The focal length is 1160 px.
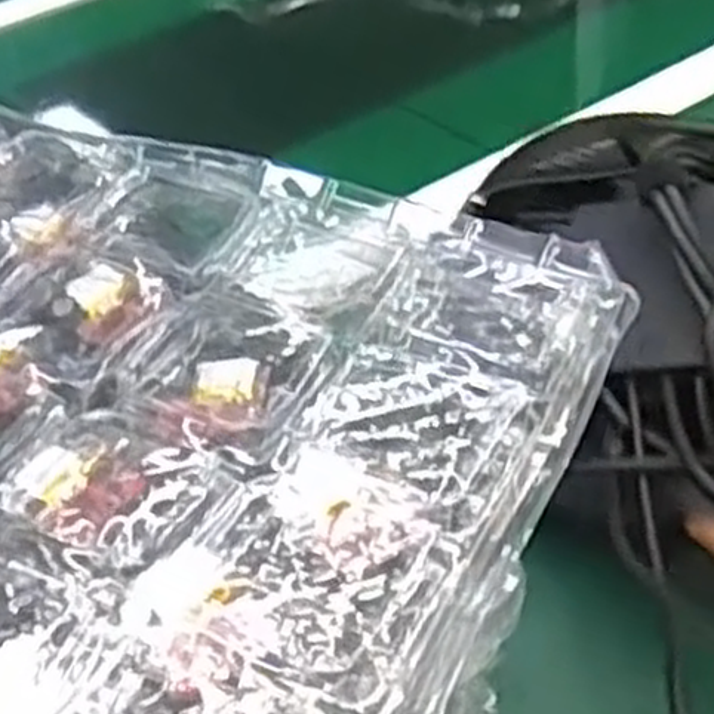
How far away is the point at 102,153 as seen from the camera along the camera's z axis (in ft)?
1.27

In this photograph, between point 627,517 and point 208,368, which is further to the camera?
point 627,517

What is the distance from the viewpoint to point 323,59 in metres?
1.41

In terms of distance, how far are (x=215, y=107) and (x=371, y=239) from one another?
1.06m

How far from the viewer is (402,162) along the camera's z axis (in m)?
0.69

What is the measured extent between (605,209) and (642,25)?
1.02 meters

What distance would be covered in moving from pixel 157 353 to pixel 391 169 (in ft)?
1.26

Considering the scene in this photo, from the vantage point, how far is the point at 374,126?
0.69 meters

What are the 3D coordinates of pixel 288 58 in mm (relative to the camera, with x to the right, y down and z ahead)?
(-83, -360, 1385)

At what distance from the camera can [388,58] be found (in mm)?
1433

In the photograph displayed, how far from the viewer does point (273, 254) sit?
0.35 meters

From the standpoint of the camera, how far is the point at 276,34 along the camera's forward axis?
136.4cm

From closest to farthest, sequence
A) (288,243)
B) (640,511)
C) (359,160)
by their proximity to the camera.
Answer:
(288,243), (640,511), (359,160)

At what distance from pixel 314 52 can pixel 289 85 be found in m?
0.05

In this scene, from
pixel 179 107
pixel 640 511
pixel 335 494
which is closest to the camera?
pixel 335 494

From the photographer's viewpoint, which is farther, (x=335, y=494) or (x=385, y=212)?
(x=385, y=212)

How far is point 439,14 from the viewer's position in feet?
4.61

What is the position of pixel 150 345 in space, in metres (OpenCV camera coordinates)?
(-0.058, -0.003, 0.324)

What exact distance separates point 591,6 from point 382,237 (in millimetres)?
1139

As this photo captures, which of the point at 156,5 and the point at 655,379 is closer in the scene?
the point at 655,379

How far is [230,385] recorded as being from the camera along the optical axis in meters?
0.33

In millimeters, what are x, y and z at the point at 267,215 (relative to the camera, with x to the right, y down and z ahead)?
(-28, -44, 356)

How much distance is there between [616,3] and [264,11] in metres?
0.50
